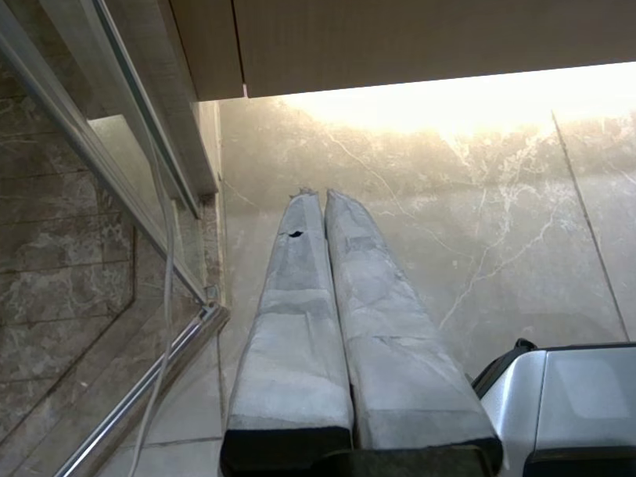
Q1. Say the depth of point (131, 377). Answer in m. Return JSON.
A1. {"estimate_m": 0.644}

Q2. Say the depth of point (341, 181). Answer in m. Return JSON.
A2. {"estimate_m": 0.803}

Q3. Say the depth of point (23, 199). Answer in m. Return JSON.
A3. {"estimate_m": 0.730}

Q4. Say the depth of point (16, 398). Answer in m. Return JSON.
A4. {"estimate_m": 0.625}

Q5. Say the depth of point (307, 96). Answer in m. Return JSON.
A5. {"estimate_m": 0.848}

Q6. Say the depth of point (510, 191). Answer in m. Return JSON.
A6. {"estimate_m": 0.813}

